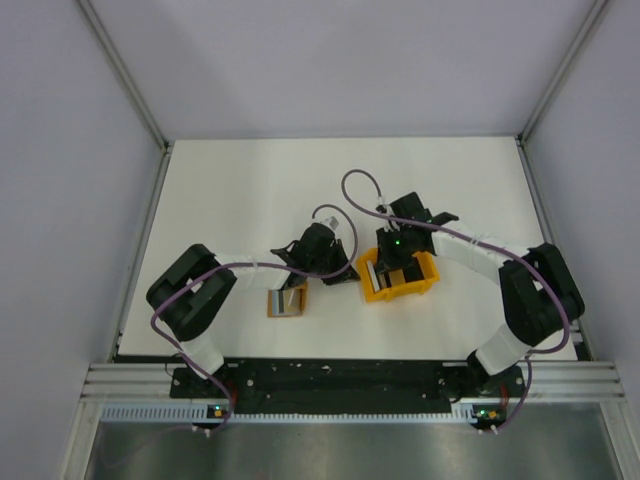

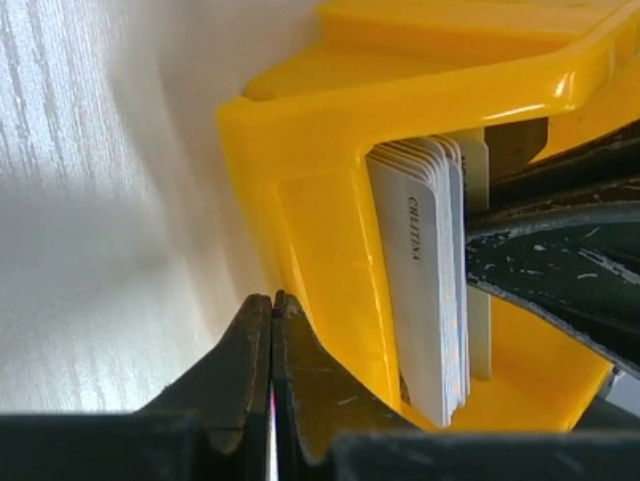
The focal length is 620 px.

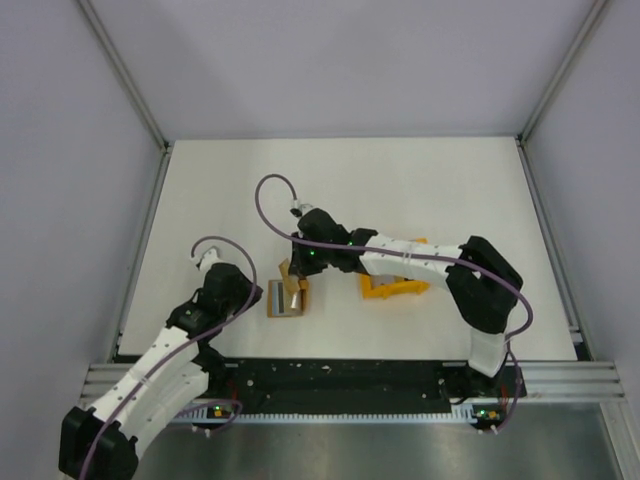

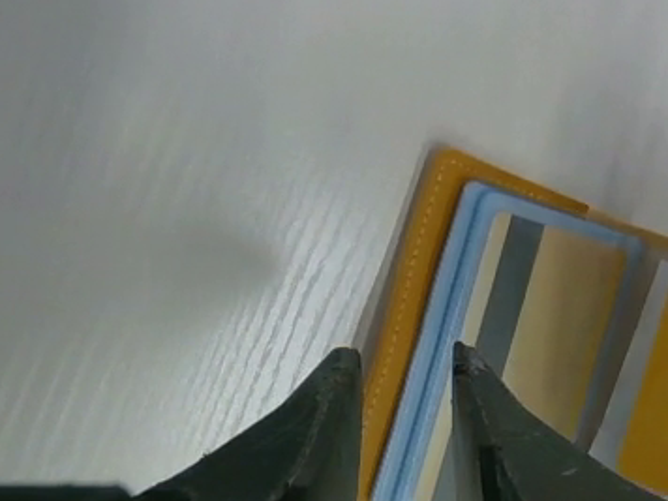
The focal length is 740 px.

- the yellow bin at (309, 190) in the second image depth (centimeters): 12.9
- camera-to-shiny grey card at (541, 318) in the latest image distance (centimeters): 21.2
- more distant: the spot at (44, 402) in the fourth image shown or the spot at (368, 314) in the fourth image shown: spot at (368, 314) in the fourth image shown
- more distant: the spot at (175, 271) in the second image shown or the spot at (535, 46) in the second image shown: spot at (175, 271) in the second image shown
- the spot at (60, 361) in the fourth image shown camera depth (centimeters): 16.8
